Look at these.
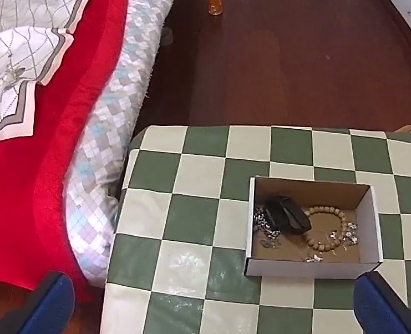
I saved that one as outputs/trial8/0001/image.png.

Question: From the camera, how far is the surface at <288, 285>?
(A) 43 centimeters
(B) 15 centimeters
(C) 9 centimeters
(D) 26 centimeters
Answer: (A) 43 centimeters

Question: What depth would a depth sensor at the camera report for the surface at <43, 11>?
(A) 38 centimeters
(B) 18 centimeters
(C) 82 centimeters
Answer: (C) 82 centimeters

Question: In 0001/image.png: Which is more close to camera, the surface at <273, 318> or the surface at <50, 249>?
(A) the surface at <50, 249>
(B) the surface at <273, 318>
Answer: (B) the surface at <273, 318>

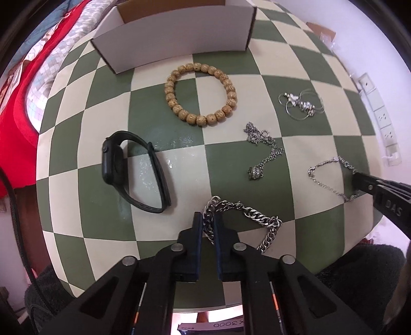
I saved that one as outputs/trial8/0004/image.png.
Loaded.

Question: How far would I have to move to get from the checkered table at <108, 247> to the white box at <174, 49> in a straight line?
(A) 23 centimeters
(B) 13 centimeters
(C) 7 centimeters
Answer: (A) 23 centimeters

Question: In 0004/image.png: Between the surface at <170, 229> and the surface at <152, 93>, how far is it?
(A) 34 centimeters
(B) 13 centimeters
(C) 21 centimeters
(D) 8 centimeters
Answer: (B) 13 centimeters

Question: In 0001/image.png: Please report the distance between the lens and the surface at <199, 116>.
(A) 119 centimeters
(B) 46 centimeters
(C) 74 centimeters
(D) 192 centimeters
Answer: (A) 119 centimeters

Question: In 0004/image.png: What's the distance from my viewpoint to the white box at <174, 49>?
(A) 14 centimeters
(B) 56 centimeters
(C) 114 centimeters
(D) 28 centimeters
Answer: (A) 14 centimeters

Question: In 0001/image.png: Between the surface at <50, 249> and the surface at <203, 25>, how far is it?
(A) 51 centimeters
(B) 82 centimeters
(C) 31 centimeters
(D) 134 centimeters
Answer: (D) 134 centimeters

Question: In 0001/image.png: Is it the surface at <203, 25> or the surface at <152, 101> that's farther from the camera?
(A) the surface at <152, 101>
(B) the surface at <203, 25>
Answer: (B) the surface at <203, 25>

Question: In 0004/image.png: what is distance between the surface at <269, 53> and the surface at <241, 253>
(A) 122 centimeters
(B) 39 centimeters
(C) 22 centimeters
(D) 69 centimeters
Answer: (C) 22 centimeters

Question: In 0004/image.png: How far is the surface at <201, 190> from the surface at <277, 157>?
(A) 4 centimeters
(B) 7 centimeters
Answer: (B) 7 centimeters

